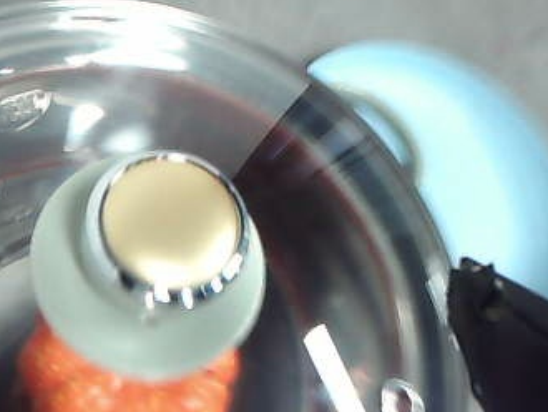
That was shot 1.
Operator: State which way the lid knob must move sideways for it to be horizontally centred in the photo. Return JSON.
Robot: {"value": "right"}
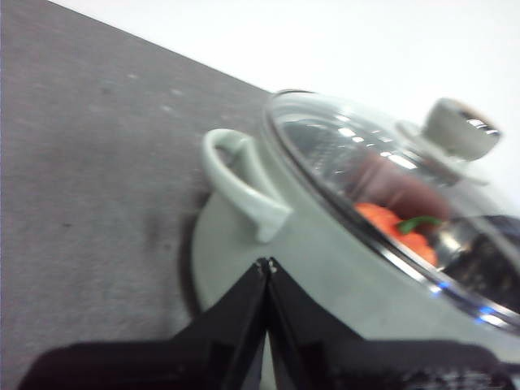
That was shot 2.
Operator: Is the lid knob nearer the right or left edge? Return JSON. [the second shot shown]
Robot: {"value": "right"}
